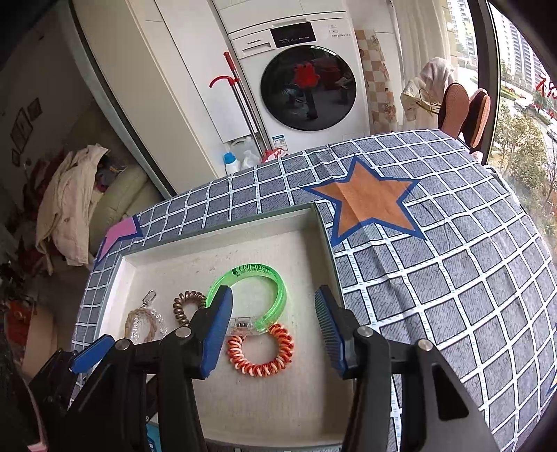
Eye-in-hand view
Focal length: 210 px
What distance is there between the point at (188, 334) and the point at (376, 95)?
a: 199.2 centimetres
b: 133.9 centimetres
b

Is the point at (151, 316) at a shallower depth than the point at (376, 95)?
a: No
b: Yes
b

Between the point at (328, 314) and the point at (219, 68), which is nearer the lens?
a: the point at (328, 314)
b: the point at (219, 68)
a

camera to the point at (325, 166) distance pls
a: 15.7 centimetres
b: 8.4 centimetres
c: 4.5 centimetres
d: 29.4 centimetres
d

